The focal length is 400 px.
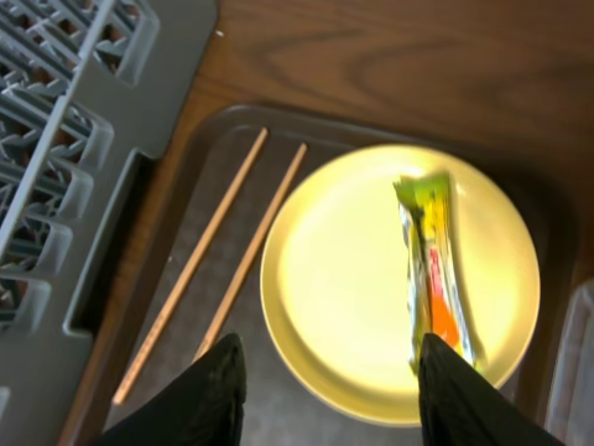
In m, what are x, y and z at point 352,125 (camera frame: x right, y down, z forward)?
(0.045, -0.078, 0.320)

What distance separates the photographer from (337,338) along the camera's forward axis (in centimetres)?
28.4

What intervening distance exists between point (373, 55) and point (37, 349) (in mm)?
339

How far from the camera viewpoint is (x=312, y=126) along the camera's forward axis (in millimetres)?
328

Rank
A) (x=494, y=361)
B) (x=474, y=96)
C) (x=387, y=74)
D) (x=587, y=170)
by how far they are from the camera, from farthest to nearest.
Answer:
(x=387, y=74)
(x=474, y=96)
(x=587, y=170)
(x=494, y=361)

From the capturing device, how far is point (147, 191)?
35.2 centimetres

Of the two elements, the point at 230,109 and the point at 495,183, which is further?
the point at 230,109

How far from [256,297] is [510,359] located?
0.593 feet

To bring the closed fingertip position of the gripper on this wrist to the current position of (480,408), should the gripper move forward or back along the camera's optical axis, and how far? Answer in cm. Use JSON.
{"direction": "back", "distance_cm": 3.3}

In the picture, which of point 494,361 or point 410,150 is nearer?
point 494,361

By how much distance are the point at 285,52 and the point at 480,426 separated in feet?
1.164

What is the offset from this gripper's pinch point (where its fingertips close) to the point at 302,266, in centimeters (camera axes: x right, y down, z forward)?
(-0.2, -0.2, 20.5)

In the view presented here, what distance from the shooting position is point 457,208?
276mm

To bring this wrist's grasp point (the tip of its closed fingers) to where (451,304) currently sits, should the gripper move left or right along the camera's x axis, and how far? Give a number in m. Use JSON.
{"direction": "right", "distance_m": 0.099}

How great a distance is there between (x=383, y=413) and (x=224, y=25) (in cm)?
35.9

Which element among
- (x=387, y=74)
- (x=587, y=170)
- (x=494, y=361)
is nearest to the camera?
(x=494, y=361)

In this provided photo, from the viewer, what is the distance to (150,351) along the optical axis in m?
0.317

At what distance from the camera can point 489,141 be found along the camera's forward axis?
11.65 inches

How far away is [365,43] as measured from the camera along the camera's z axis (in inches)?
13.48

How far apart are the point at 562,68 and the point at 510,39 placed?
0.155 feet

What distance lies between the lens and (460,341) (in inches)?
10.23

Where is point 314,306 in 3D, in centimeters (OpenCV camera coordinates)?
(1.4, 6.1, 29.2)

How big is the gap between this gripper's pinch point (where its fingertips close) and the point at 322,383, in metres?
0.196

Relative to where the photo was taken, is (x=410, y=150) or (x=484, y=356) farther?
(x=410, y=150)

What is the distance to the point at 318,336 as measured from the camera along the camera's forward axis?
0.942ft

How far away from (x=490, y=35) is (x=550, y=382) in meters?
0.267

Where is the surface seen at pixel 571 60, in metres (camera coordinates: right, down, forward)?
(0.214, -0.127, 0.295)
